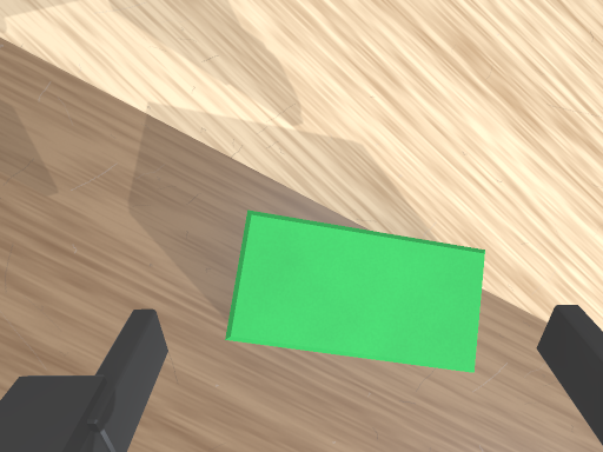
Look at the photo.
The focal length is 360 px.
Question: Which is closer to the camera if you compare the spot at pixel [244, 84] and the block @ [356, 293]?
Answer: The block @ [356, 293]

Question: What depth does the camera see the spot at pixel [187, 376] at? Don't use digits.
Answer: Thirteen centimetres

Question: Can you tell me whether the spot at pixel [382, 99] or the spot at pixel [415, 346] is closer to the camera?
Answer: The spot at pixel [415, 346]

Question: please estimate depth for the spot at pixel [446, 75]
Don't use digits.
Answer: Fifteen centimetres

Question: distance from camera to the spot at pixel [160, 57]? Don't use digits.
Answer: Fourteen centimetres

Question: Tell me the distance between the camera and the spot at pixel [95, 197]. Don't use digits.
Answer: Thirteen centimetres

